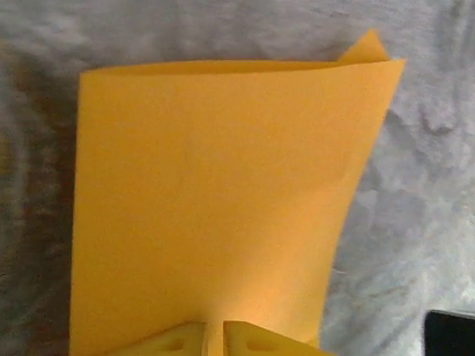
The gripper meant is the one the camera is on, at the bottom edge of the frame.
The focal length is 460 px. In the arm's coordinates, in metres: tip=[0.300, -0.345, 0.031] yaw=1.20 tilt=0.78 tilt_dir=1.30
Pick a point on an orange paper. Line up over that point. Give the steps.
Orange paper: at (220, 169)
Spot straight below the gripper: (171, 317)
Offset right in the picture ≈ 0.001 m
Offset up in the picture ≈ 0.039 m
Picture right, in the arm's axes = (cos(yaw), sin(yaw)) = (cos(1.20), sin(1.20)) = (0.362, 0.932)
Picture up, in the arm's axes = (-sin(yaw), cos(yaw)) = (-0.932, 0.362)
Move = offset right × picture right + offset up × picture up = 0.001 × (0.362, 0.932) + 0.039 × (-0.932, 0.362) = (-0.036, 0.015) m
Target = tip + move = (0.300, -0.345) + (-0.036, 0.015) = (0.264, -0.330) m
Length of the move = √((-0.036)² + 0.015²) = 0.039 m
Lined up to begin with (within 0.02 m)? 0.039 ≥ 0.02, so no
